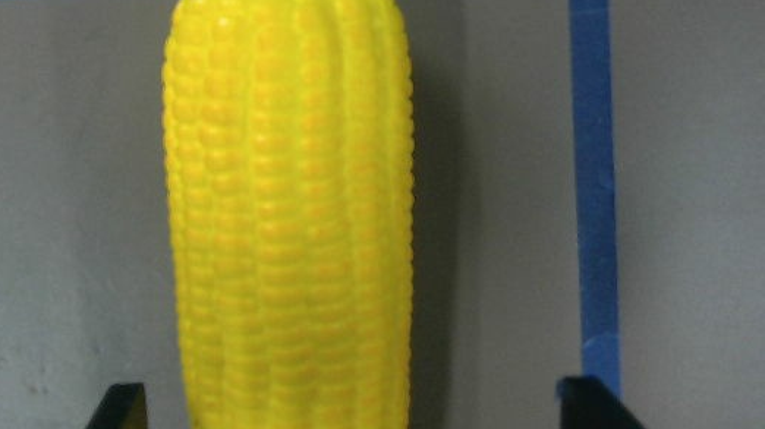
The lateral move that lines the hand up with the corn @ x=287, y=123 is 1.4 centimeters to the left.
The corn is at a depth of 11.9 centimeters.
